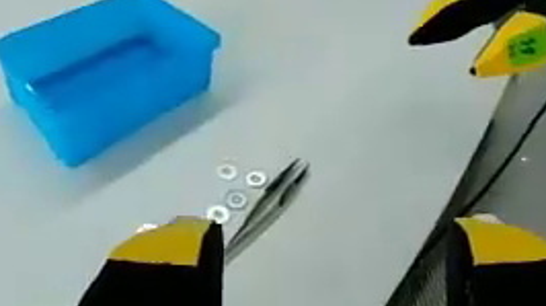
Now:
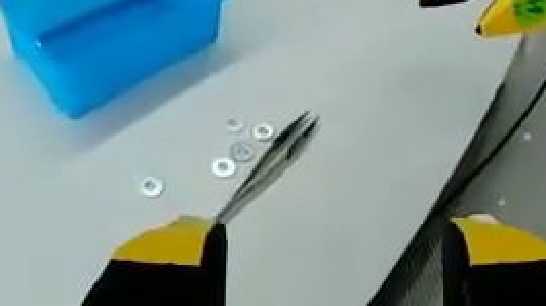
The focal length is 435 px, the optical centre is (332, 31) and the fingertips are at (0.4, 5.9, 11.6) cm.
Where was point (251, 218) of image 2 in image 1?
[246, 262]
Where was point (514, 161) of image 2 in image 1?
[506, 194]
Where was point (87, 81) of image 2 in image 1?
[85, 129]
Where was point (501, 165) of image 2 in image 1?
[493, 199]
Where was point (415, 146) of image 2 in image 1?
[405, 187]
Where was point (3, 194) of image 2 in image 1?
[3, 239]
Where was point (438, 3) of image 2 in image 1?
[427, 41]
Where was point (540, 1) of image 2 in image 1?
[533, 42]
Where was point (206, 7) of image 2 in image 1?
[198, 55]
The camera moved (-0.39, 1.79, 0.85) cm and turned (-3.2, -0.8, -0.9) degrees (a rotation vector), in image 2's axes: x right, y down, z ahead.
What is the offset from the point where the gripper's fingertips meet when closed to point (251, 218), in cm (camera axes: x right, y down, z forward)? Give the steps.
In image 1: (246, 262)
Lens distortion: too large to triangulate
Depth by eye ≈ 23.7 cm
Right of the camera ≈ -4.8 cm
Down from the camera ≈ 11.1 cm
From the fingertips = (right, down, depth) − fingertips = (-4.8, 11.1, 23.7) − (0.4, 5.9, 11.6) = (-5.2, 5.2, 12.1) cm
Would closing now pinch that exact spot? no
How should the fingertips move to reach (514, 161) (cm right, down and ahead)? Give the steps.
In image 1: (506, 194)
Lens distortion: too large to triangulate
Depth by eye ≈ 30.5 cm
Right of the camera ≈ 14.1 cm
Down from the camera ≈ 10.1 cm
From the fingertips = (right, down, depth) − fingertips = (14.1, 10.1, 30.5) − (0.4, 5.9, 11.6) = (13.7, 4.2, 18.9) cm
Would closing now pinch that exact spot? no
